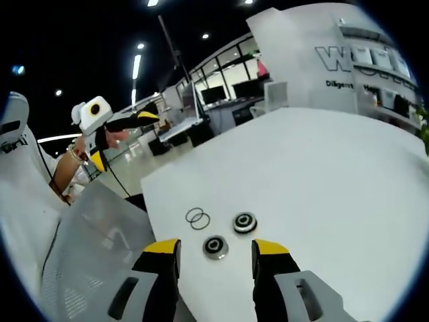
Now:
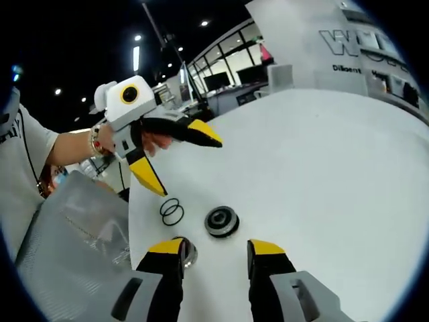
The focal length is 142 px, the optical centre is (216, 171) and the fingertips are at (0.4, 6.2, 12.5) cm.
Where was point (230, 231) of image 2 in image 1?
[252, 229]
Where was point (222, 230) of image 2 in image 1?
[247, 228]
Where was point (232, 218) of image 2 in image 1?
[253, 220]
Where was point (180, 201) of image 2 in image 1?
[204, 210]
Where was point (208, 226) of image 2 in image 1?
[236, 226]
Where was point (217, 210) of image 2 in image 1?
[241, 215]
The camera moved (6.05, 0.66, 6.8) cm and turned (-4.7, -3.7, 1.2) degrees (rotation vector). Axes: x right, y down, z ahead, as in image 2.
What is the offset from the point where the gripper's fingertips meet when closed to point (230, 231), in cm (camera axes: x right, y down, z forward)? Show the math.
Match in image 1: (252, 229)
Lens distortion: too large to triangulate
Estimated depth ≈ 15.3 cm
Right of the camera ≈ 1.7 cm
Down from the camera ≈ 7.0 cm
Offset = (right, down, depth) − fingertips = (1.7, 7.0, 15.3) − (0.4, 6.2, 12.5) = (1.3, 0.8, 2.8) cm
Is that point where the fingertips would close? no
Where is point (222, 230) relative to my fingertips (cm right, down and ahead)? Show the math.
Match in image 1: (247, 228)
Lens distortion: too large to triangulate
Estimated depth ≈ 15.3 cm
Right of the camera ≈ 0.8 cm
Down from the camera ≈ 6.8 cm
Offset = (right, down, depth) − fingertips = (0.8, 6.8, 15.3) − (0.4, 6.2, 12.5) = (0.4, 0.6, 2.8) cm
Is that point where the fingertips would close? no
